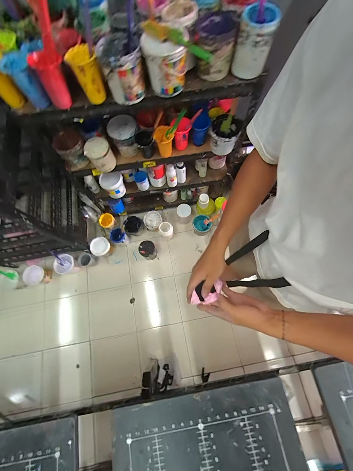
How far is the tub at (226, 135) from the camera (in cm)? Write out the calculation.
Opposite edges: (225, 113), (225, 156)
True size ≈ 18.8 cm
Size in pixels = 156 − 113 = 43 px
Focal length ≈ 190 px
Depth = focal length × true size ÷ size in pixels = 190 × 18.8 ÷ 43 = 83.1 cm
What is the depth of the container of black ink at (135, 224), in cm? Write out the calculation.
Opposite edges: (123, 226), (144, 226)
True size ≈ 15.2 cm
Size in pixels = 144 − 123 = 21 px
Depth = focal length × true size ÷ size in pixels = 190 × 15.2 ÷ 21 = 137.5 cm
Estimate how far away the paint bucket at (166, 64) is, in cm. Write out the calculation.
Opposite edges: (145, 31), (163, 97)
True size ≈ 21.0 cm
Size in pixels = √((163 − 145)² + (97 − 31)²) = 68 px
Depth = focal length × true size ÷ size in pixels = 190 × 21.0 ÷ 68 = 58.7 cm
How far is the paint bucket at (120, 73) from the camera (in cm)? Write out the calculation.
Opposite edges: (115, 32), (129, 105)
True size ≈ 22.9 cm
Size in pixels = √((129 − 115)² + (105 − 32)²) = 74 px
Depth = focal length × true size ÷ size in pixels = 190 × 22.9 ÷ 74 = 58.8 cm
